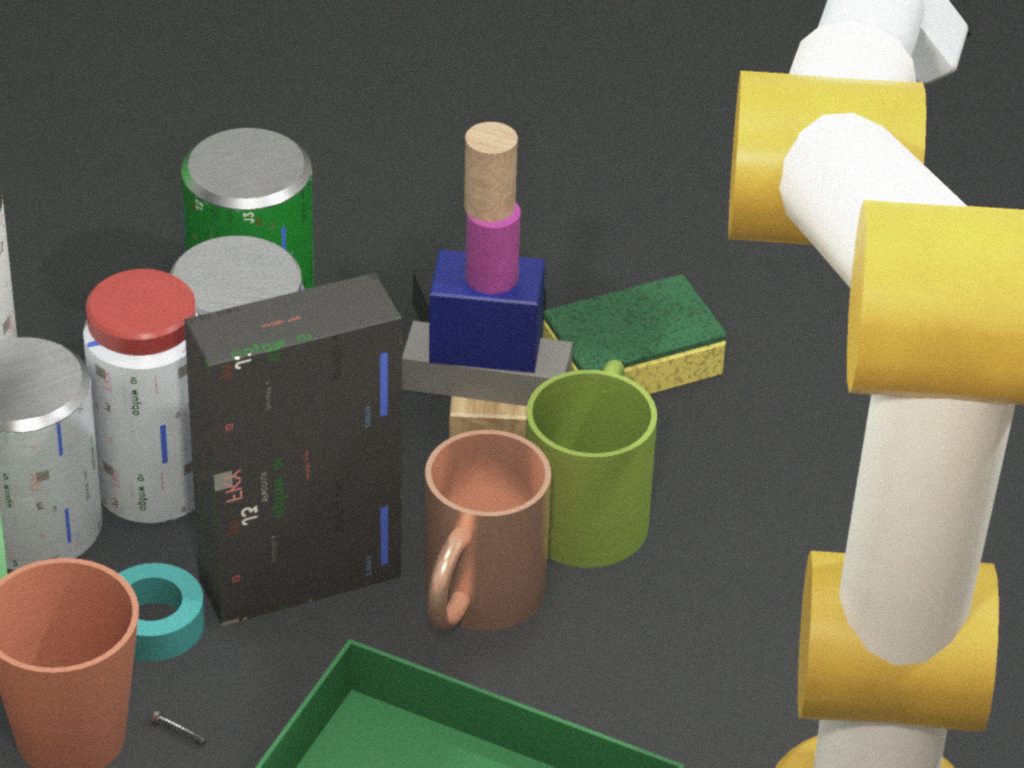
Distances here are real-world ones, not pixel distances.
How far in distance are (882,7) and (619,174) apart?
46.4cm

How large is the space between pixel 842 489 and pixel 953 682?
0.34 meters

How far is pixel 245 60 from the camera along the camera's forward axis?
2.05m

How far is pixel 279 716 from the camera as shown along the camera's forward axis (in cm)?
161.9

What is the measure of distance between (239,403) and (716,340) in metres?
0.35

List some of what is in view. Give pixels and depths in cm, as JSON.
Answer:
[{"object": "sponge", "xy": [643, 333], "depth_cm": 180.3}]

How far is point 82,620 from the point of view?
159.1 centimetres

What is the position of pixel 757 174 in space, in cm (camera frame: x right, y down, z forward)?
(11.2, -9.6, 143.5)

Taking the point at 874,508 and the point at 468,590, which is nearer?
the point at 874,508

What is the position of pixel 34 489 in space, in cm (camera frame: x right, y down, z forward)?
(-25.0, 5.5, 164.8)

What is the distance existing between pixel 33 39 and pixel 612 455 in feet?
1.99

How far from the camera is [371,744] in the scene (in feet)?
5.26

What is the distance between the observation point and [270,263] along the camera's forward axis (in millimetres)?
1737

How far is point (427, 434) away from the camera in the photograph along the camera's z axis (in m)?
1.78

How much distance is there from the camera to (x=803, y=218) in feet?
4.59

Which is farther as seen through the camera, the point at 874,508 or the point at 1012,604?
the point at 1012,604

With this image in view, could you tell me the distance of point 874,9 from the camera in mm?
1517

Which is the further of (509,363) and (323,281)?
(323,281)
